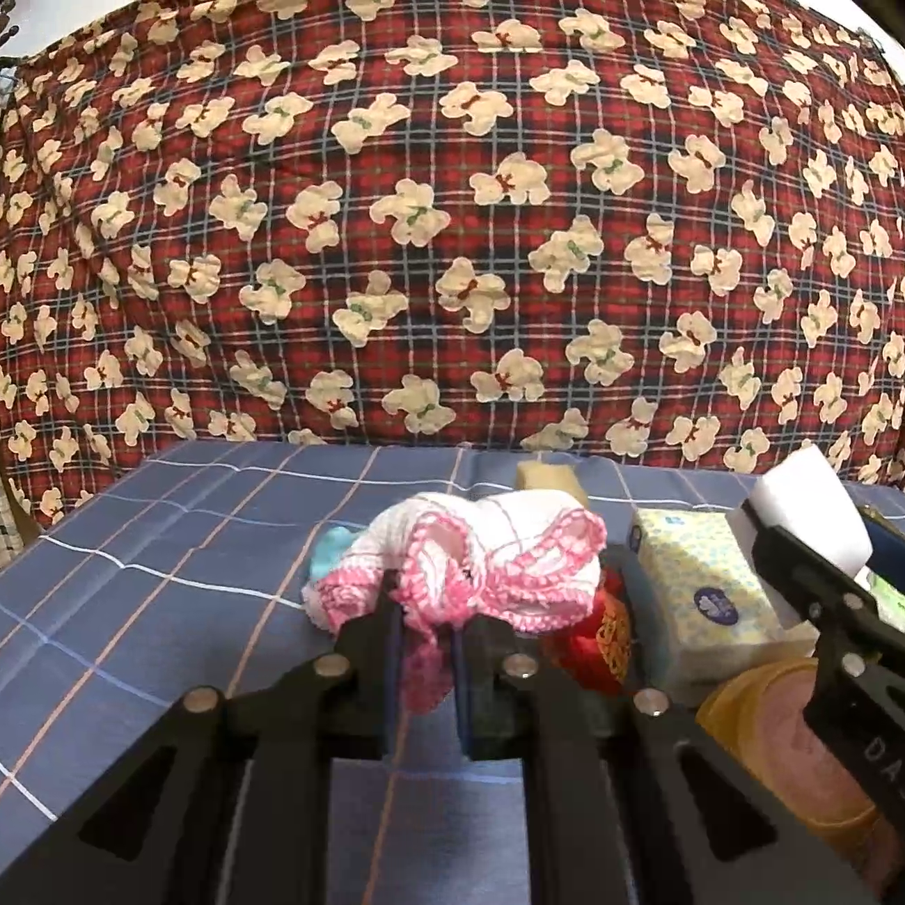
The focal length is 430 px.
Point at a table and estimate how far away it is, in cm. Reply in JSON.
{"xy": [126, 592], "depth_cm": 23.0}
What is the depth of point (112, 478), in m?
0.546
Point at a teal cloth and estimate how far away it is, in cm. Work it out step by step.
Position in the image: (328, 549)
Endpoints: (305, 584), (345, 526)
Apparent span = sqrt((345 - 305)^2 + (584 - 526)^2) = 70 px
Real span ≈ 3.7 cm
Distance from the camera = focal length * real span / apparent span = 430 * 3.7 / 70 = 22.7 cm
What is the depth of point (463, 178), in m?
0.332
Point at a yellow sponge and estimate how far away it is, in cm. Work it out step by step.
Position in the image: (550, 477)
Endpoints: (517, 469), (581, 487)
Apparent span = sqrt((581 - 517)^2 + (487 - 469)^2) = 66 px
Real span ≈ 4.5 cm
Distance from the camera = focal length * real span / apparent span = 430 * 4.5 / 66 = 29.3 cm
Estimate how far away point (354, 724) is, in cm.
6.5
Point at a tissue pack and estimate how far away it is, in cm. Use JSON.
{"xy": [697, 585], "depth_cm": 17.7}
